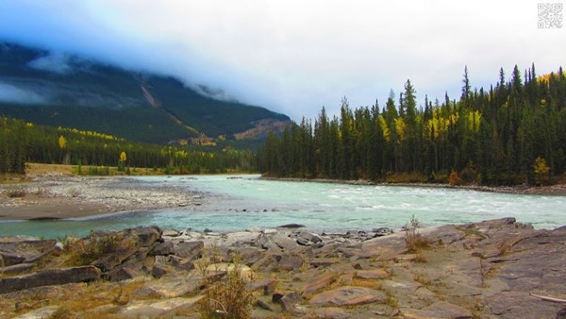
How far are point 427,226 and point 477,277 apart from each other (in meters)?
16.9

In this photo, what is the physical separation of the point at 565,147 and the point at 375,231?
248 ft

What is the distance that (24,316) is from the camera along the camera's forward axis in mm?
7590

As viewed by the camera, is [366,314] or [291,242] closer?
[366,314]

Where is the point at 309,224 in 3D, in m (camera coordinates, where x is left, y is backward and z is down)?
(-1.95, -28.38, 4.68)

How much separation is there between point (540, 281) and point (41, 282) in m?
12.0

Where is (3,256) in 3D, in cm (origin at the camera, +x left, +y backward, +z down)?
(885, -1241, 306)

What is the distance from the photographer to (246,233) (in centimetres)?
2223

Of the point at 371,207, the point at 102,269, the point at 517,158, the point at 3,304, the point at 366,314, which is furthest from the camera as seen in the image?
the point at 517,158

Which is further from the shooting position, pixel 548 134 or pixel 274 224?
pixel 548 134

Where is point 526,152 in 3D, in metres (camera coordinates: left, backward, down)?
(-47.14, -75.81, -1.37)

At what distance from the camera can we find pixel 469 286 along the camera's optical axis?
29.1 feet

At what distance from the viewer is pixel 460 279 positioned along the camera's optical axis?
31.1ft

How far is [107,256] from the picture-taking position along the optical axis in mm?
12578

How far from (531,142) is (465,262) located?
80746 mm

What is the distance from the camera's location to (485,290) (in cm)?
852

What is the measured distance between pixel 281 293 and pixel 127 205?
3657cm

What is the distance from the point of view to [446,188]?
247 feet

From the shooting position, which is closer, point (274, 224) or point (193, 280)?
point (193, 280)

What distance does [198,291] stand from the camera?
29.4ft

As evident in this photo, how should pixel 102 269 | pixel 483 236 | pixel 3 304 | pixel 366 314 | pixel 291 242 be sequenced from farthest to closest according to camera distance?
pixel 291 242, pixel 483 236, pixel 102 269, pixel 3 304, pixel 366 314

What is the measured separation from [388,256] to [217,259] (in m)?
5.64

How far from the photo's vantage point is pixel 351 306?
7590 millimetres
